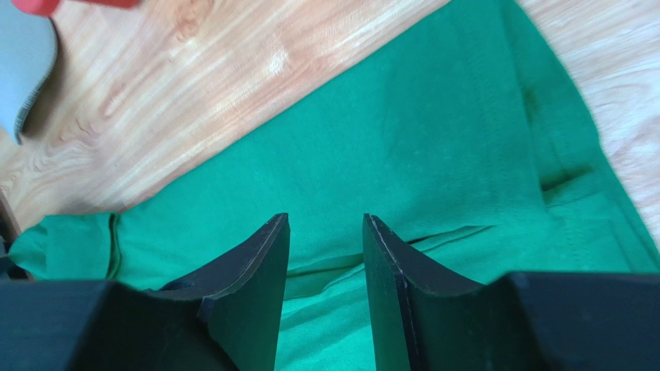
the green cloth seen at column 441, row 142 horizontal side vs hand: right
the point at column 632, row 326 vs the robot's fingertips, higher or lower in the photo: lower
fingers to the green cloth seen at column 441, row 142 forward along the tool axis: 2.5 inches
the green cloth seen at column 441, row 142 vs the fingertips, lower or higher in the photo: higher
